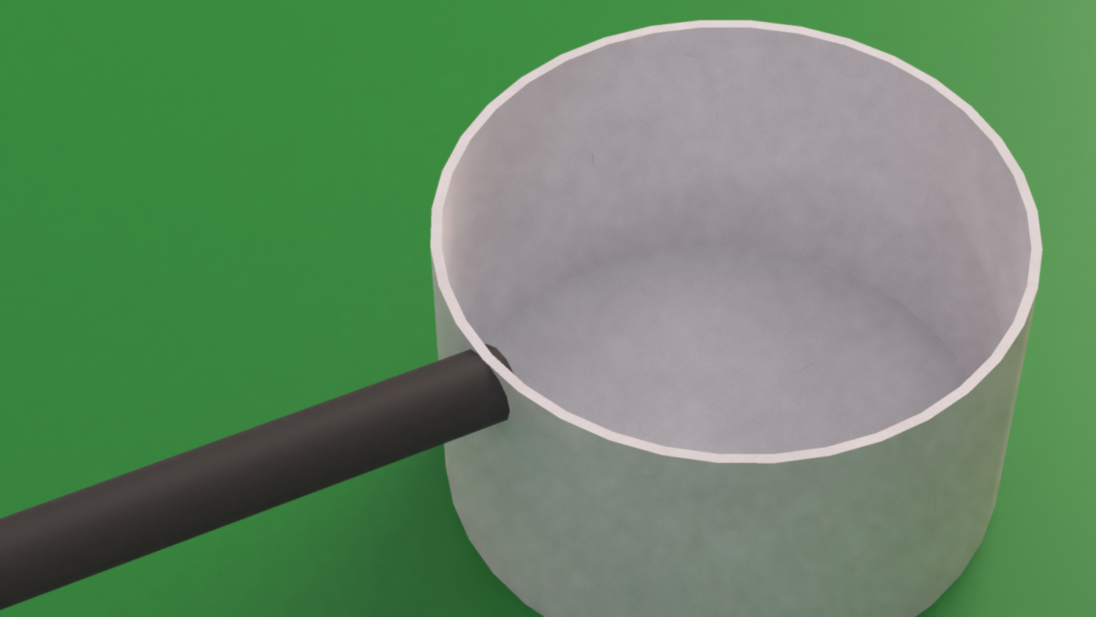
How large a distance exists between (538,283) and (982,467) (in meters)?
0.167

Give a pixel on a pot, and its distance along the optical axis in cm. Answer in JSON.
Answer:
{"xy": [679, 318], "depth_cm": 108.6}

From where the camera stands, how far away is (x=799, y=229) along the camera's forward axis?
1095 millimetres

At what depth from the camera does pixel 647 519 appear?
3.128ft

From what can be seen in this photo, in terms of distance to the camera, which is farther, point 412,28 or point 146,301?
point 412,28

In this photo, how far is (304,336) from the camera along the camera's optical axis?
1.086 meters

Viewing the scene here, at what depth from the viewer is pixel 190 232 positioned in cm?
111.5

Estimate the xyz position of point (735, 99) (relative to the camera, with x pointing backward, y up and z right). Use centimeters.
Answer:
(-106.2, 6.2, 5.6)

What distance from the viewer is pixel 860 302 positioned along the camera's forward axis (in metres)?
1.090

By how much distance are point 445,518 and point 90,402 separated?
11.7 centimetres

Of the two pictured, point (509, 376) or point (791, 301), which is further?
point (791, 301)

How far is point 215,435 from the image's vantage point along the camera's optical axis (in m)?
1.059

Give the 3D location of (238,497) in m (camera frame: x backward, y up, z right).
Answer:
(-0.909, -0.048, -0.079)

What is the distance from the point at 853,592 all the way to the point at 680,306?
0.458 ft

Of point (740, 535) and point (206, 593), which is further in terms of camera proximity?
point (206, 593)

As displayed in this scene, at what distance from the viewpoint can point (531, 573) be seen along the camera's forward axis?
100.3 centimetres

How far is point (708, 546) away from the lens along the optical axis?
957 mm

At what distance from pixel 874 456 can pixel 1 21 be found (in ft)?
1.265
